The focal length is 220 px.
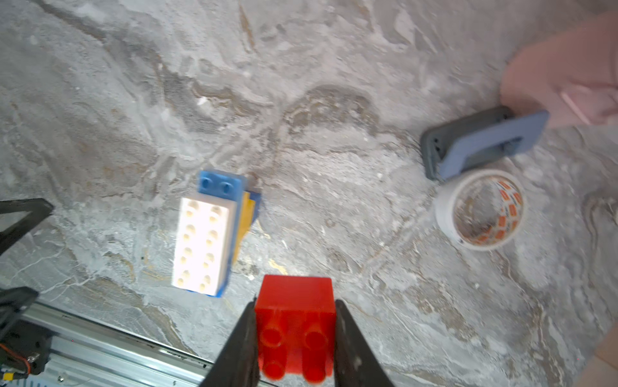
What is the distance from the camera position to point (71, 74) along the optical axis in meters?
0.270

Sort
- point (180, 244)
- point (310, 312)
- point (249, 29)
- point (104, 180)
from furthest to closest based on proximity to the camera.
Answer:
point (104, 180), point (249, 29), point (180, 244), point (310, 312)

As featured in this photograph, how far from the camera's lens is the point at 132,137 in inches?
11.02

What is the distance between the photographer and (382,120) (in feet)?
0.890

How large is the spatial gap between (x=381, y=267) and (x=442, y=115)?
0.200 m

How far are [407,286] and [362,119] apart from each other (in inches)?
8.81

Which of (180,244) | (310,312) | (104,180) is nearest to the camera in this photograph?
(310,312)

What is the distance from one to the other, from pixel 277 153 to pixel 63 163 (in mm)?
285

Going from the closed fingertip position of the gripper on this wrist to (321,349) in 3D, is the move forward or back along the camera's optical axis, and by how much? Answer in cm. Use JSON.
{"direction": "back", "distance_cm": 1.9}

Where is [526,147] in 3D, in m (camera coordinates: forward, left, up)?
(0.242, -0.259, 0.045)

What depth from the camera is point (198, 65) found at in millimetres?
266

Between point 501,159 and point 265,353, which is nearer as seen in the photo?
point 265,353

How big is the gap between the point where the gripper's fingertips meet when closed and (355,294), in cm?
24.3

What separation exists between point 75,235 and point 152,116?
7.63 inches

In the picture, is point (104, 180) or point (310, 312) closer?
point (310, 312)

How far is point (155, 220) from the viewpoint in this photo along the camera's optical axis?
29.6 cm

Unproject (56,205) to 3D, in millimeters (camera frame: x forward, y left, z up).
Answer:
(295, 328, -19)

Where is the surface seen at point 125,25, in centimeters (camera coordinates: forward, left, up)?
(26.1, 20.7, 18.6)

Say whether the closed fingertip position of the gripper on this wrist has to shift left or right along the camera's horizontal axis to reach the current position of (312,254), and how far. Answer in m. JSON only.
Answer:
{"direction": "right", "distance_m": 0.021}

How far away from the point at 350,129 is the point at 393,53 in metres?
0.096

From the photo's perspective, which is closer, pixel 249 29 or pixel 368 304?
pixel 249 29

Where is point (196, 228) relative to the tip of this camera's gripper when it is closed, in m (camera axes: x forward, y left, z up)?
(0.051, 0.068, 0.027)

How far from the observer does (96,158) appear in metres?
0.285

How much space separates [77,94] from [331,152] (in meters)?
0.329

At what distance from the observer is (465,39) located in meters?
0.256

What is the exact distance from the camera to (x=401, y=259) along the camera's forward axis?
0.298m

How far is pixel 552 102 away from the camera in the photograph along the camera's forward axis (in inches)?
8.27
